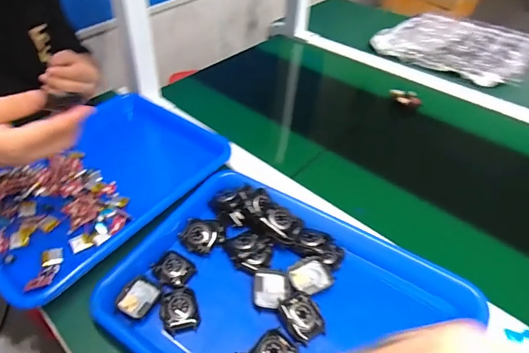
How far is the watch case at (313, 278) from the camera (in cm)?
41.2
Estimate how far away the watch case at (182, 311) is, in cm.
39.0
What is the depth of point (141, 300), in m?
0.399
